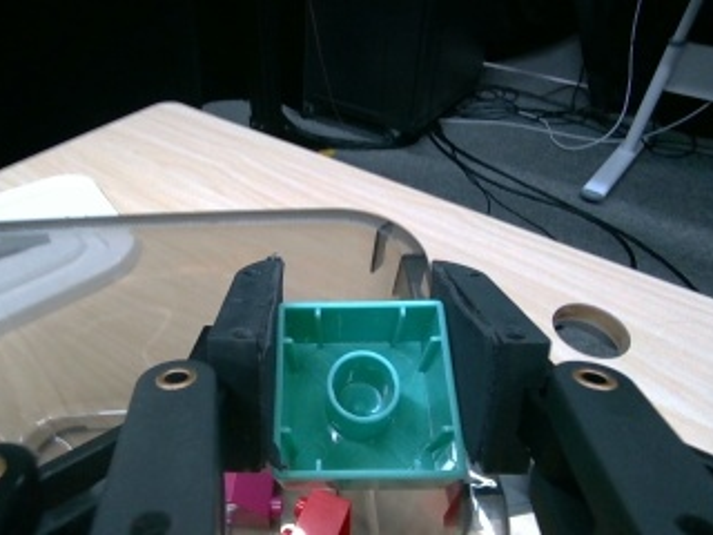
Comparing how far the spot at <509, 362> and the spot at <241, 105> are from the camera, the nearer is the spot at <509, 362>.
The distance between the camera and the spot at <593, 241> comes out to 1.46m.
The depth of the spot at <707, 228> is 1.54m.
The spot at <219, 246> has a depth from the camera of 0.22m.
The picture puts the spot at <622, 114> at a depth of 1.99m.
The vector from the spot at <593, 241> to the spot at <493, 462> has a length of 1.53m.
